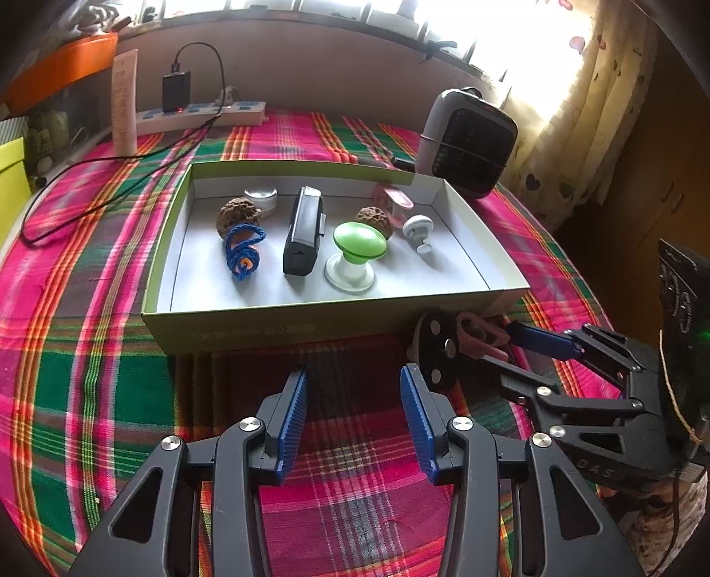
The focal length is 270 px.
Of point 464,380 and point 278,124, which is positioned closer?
point 464,380

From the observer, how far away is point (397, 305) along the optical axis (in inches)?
5.45

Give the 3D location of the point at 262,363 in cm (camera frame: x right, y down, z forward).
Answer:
(-4.7, 3.2, 13.2)

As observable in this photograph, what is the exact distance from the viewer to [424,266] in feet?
0.693

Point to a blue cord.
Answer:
(243, 251)

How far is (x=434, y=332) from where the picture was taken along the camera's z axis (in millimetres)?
146

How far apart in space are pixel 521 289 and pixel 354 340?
5.04 inches

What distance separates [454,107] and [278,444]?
0.333m

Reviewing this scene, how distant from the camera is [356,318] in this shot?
13.7cm

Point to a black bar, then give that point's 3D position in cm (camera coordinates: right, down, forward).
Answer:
(304, 231), at (-3.0, -4.2, 15.8)

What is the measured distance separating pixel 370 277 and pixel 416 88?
1.854 feet

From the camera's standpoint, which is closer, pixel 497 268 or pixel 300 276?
pixel 300 276

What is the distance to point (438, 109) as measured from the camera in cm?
24.6

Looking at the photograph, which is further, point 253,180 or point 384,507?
point 253,180

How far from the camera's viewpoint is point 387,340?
6.33 inches

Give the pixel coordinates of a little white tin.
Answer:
[262,198]

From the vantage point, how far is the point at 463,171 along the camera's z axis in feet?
0.959

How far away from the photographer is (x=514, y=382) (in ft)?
0.417

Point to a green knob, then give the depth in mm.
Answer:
(360,242), 157 mm

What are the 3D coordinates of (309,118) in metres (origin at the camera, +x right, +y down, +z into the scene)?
(-0.080, -0.323, 0.400)

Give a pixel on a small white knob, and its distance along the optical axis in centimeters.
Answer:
(417, 229), 21.3 centimeters
